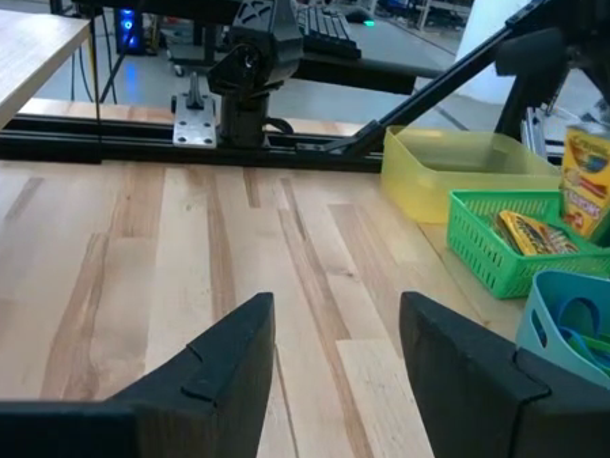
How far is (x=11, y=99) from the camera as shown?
0.240 m

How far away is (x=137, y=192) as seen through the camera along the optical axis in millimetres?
448

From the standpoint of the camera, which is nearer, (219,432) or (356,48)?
(219,432)

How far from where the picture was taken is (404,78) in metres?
0.870

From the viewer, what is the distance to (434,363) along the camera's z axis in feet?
0.284

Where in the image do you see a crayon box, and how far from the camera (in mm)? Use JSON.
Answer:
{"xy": [603, 170], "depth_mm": 387}

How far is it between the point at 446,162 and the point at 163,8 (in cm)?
54.2

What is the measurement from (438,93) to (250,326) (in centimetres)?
51.8

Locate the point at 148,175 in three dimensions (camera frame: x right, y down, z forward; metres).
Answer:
(-0.170, -0.058, 0.477)

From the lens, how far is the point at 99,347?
11.21 inches

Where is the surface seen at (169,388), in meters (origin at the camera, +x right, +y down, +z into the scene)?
(-0.019, 0.022, 0.061)

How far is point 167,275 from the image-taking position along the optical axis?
353 millimetres

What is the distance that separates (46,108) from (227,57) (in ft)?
0.887

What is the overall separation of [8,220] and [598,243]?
1.770ft

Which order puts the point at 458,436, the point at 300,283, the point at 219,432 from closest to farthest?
the point at 219,432 < the point at 458,436 < the point at 300,283

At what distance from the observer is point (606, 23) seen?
32.5cm

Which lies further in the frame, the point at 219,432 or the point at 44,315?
the point at 44,315

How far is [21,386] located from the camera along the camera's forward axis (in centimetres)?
25.2
